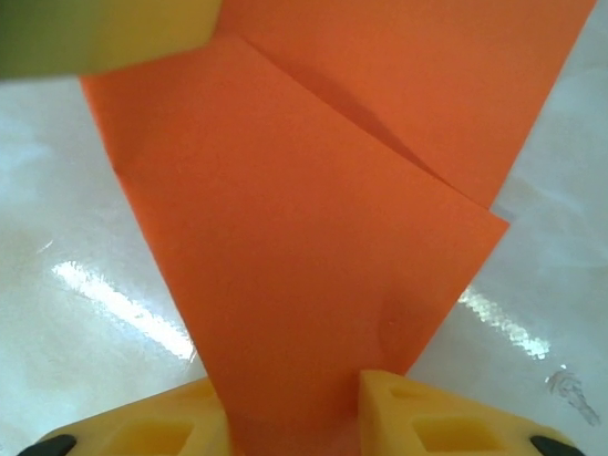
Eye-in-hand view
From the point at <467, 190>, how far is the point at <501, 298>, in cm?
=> Looks like 2.4cm.
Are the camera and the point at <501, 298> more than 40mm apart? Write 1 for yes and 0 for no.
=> 1
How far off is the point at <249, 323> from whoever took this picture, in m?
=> It's 0.090m away.
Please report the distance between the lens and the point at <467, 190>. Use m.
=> Looks like 0.089m.
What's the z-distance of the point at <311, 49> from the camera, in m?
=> The camera is 0.089m from the point at <311, 49>.
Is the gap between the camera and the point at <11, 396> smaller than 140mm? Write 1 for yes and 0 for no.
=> 1
